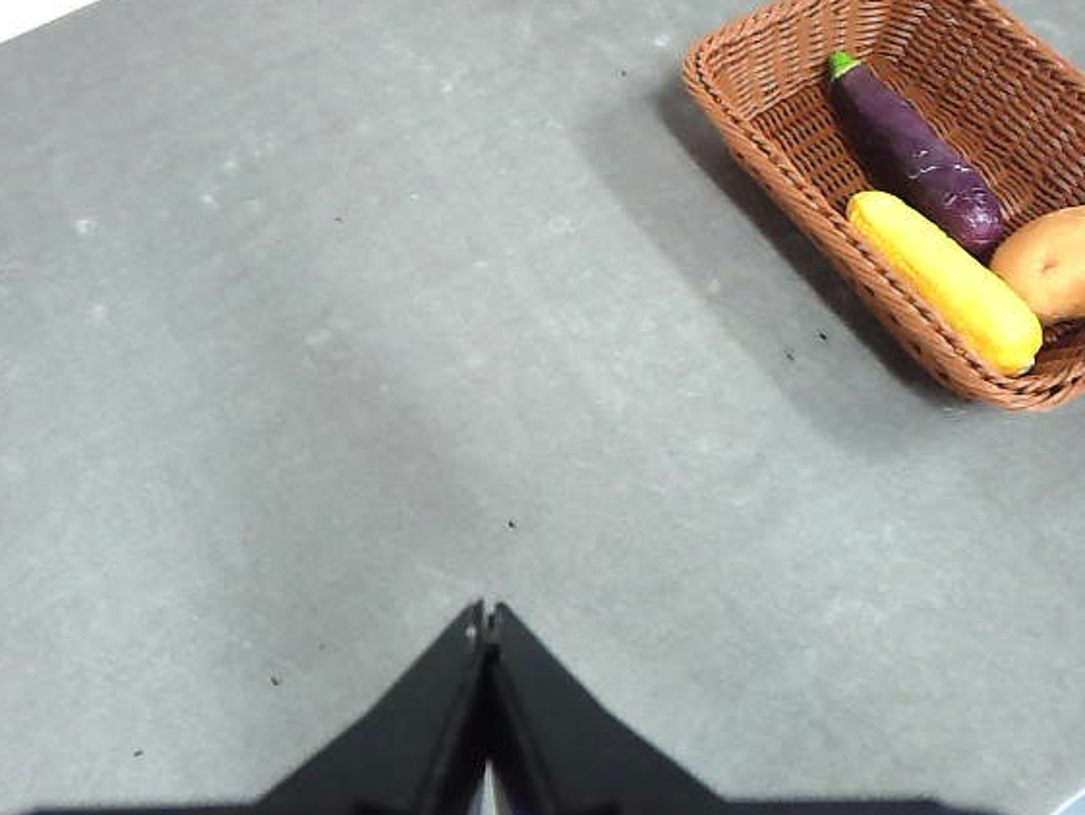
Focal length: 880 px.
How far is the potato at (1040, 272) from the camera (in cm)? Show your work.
Physical size ≈ 5.7 cm
Opposite edges: (1040, 217), (1040, 320)
Size in pixels = 320 − 217 = 103 px
Depth = focal length × physical size / size in pixels = 880 × 5.7 / 103 = 48.7 cm
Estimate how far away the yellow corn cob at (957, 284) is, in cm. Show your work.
Physical size ≈ 12.9 cm
Opposite edges: (865, 192), (1033, 361)
Size in pixels = √((1033 − 865)² + (361 − 192)²) = 238 px
Depth = focal length × physical size / size in pixels = 880 × 12.9 / 238 = 47.7 cm
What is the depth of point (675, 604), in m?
0.456
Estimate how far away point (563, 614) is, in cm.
45.6
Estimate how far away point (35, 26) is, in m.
0.674
